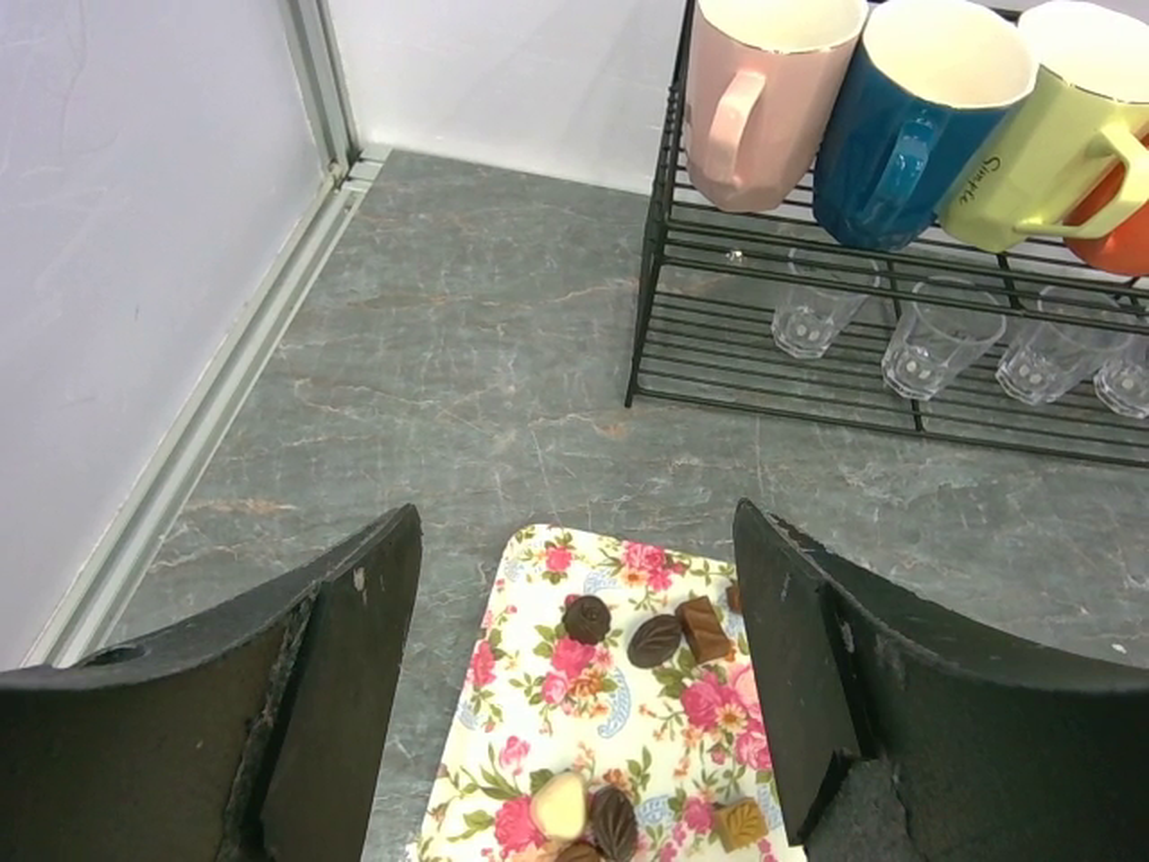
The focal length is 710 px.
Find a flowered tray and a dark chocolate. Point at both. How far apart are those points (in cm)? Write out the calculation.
Flowered tray: pixel (672, 735), depth ~ 38.9 cm
Dark chocolate: pixel (656, 642), depth ~ 40.6 cm
Difference across the image ~ 4.8 cm
Depth difference = 40.6 - 38.9 = 1.7 cm
Straight-line distance = sqrt(difference across the image**2 + depth difference**2) = sqrt(4.8**2 + 1.7**2) = 5.1 cm
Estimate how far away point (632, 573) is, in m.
0.439
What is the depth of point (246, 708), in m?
0.072
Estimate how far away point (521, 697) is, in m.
0.394
